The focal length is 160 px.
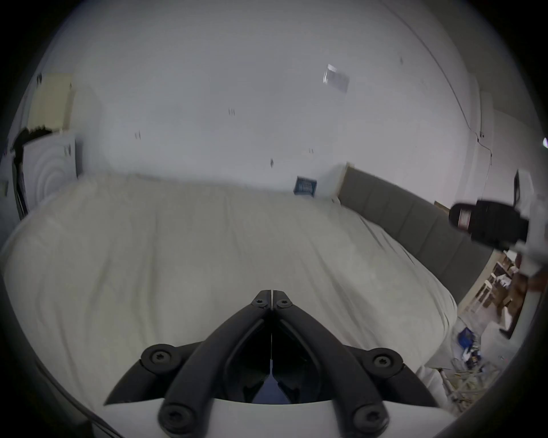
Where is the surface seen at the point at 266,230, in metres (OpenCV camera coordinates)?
(-0.028, 0.040, 0.603)

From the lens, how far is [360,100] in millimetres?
991

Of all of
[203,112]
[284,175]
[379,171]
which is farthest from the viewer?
[379,171]

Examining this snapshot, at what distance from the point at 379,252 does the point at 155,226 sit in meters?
0.896

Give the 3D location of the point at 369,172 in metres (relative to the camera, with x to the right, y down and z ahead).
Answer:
(0.919, -0.458, 1.353)

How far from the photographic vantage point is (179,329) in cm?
21.9

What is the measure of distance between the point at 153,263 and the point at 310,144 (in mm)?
1180

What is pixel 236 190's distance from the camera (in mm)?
949

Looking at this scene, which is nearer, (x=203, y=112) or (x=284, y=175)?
(x=203, y=112)

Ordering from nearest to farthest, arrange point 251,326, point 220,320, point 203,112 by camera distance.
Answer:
point 251,326 < point 220,320 < point 203,112

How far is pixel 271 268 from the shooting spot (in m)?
0.433

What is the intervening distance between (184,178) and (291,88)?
0.966 meters

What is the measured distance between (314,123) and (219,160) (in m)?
0.735

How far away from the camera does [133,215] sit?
0.440 meters

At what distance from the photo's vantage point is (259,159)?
3.535 ft

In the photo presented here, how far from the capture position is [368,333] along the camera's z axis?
0.963 feet

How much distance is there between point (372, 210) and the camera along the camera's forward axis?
894 mm

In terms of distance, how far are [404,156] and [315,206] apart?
4.597 ft

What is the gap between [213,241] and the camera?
0.464 meters

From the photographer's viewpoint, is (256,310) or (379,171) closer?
(256,310)

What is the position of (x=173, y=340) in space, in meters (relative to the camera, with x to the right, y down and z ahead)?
(-0.176, 0.211, 0.196)

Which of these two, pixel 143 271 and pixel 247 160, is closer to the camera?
pixel 143 271

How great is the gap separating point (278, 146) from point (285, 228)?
687 mm
